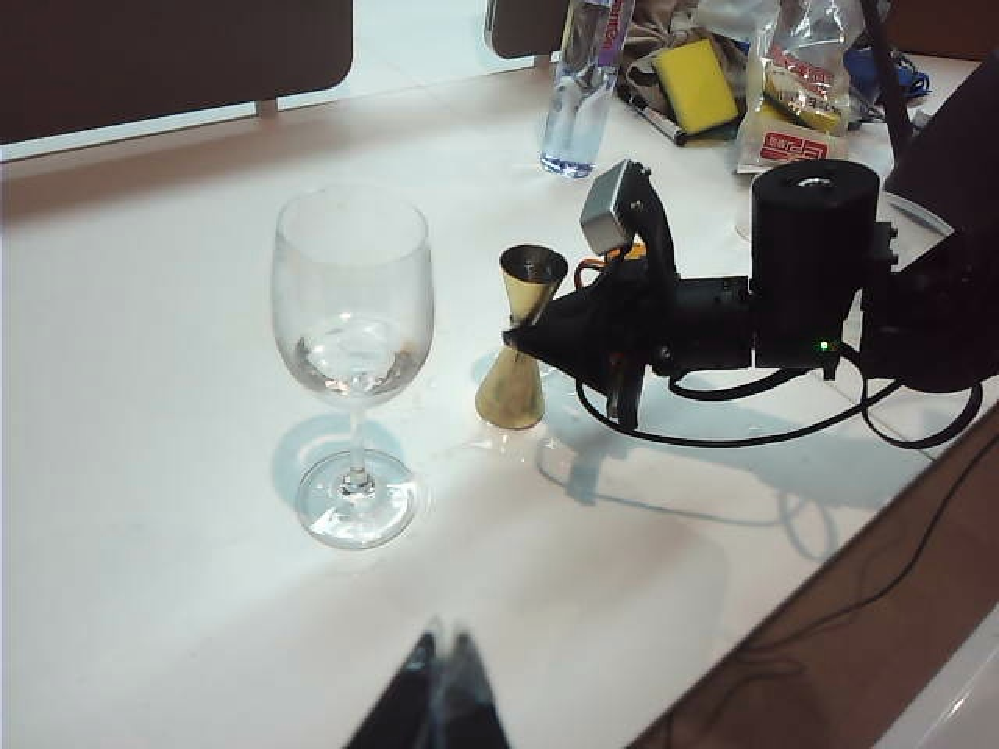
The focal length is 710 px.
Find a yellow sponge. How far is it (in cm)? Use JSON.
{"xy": [689, 69], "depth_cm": 86.6}
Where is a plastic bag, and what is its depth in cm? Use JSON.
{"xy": [796, 120], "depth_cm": 80.5}
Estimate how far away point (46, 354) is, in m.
0.492
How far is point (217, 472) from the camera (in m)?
0.444
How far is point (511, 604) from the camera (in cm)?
40.8
